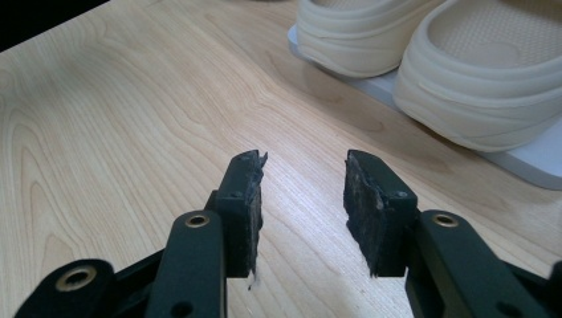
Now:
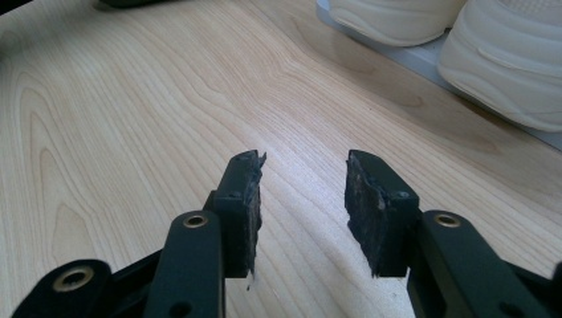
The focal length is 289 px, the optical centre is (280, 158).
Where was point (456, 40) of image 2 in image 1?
[403, 75]
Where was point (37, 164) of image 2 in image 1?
[28, 197]
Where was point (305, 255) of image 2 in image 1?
[277, 273]
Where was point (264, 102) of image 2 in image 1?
[240, 132]
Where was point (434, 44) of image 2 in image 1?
[391, 74]
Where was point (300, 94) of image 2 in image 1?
[273, 123]
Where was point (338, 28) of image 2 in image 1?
[308, 61]
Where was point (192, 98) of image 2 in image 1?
[175, 130]
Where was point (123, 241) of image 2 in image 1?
hidden
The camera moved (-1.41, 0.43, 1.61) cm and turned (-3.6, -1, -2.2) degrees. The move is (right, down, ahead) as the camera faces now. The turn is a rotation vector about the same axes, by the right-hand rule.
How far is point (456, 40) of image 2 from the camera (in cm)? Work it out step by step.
Match in image 1: (403, 75)
Lens distortion: small
With the camera's turn undone = (403, 75) rotated by (3.6, 1, 2.2) degrees = (415, 59)
Disparity in x = 415 - 456 = -41 px
Pixels from centre = 415 - 280 = 135 px
Depth = (focal length × move right - pixels from centre × move ahead) / disparity = (289 × (-1.41) - 135 × 1.61) / (-41) = (-407.49 - 217.35) / (-41) = -624.84 / (-41) = 15.2 cm
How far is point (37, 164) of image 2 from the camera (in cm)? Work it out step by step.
Match in image 1: (28, 197)
Lens distortion: small
With the camera's turn undone = (28, 197) rotated by (3.6, 1, 2.2) degrees = (37, 169)
Disparity in y = 169 - 164 = 5 px, too small to triangulate
Depth ≈ 20.7 cm
